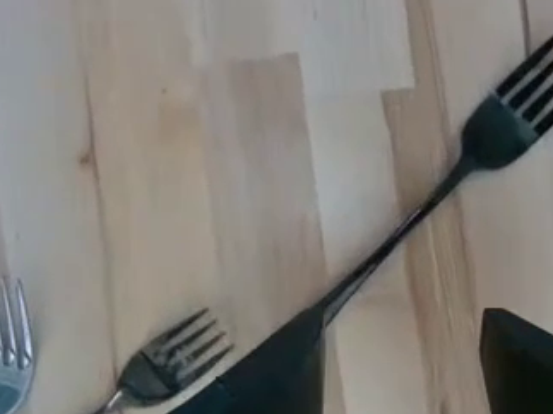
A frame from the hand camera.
**What's the camera depth reading for point <524, 254>?
A: 29.6 inches
B: 56.7 inches
C: 15.4 inches
D: 8.1 inches**
D

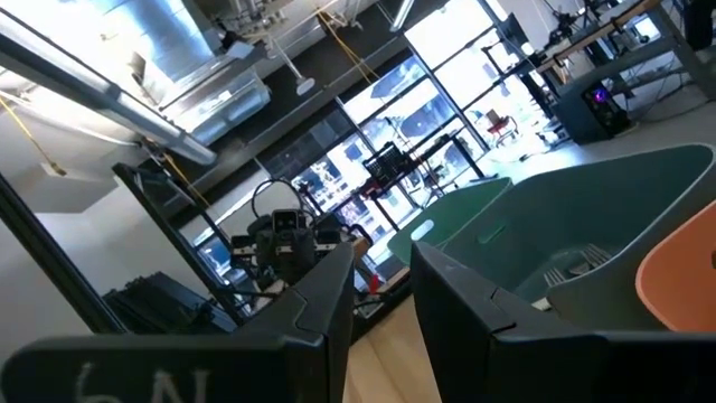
**What's the camera depth reading for point <388, 18>?
A: 96.0 inches
B: 177.7 inches
C: 51.9 inches
D: 28.0 inches**
B

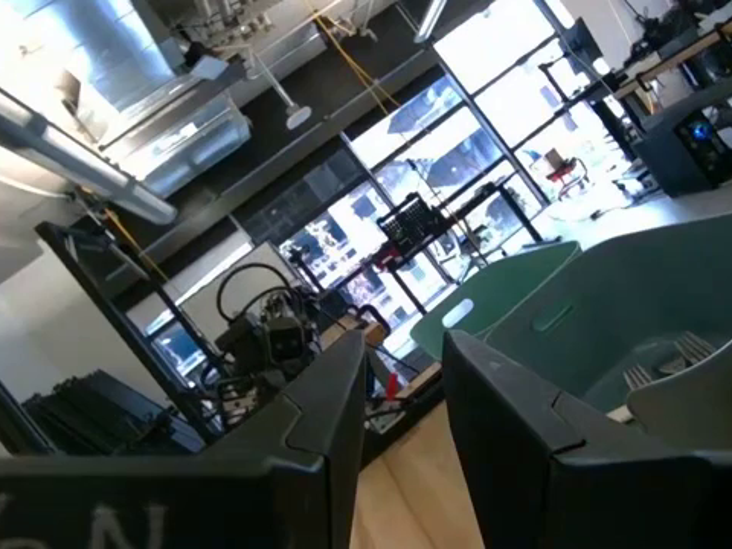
**What's the camera depth reading for point <412, 57>?
A: 177.0 inches
B: 340.2 inches
C: 653.9 inches**
A

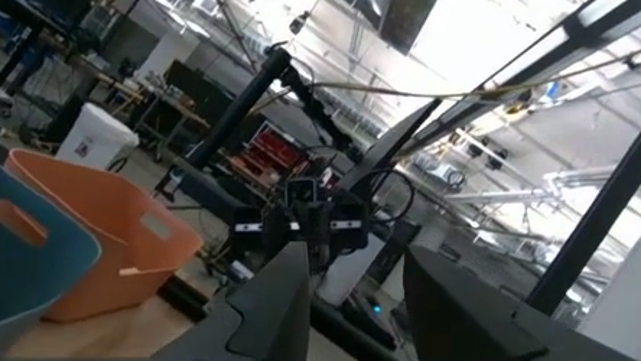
**What's the camera depth reading for point <64, 65>?
A: 130.9 inches
B: 296.3 inches
C: 445.7 inches
D: 197.0 inches**
D

